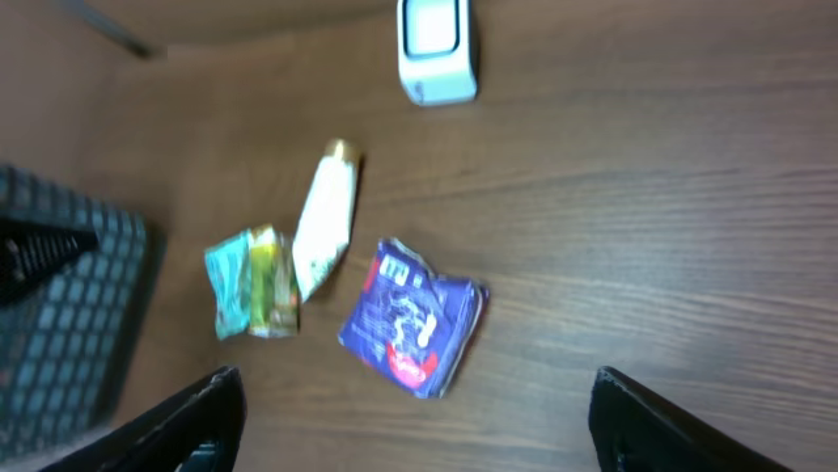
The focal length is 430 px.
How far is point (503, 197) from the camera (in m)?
0.486
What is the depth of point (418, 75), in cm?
50.9
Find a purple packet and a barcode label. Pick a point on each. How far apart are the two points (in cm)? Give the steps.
Purple packet: pixel (409, 328), depth ≈ 42.3 cm
Barcode label: pixel (394, 269), depth ≈ 45.2 cm
Gap across the image ≈ 5.8 cm
Depth gap = 45.2 - 42.3 = 2.9 cm
Distance = sqrt(gap across the image^2 + depth gap^2) = sqrt(5.8^2 + 2.9^2) = 6.5 cm
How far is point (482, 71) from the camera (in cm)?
54.2
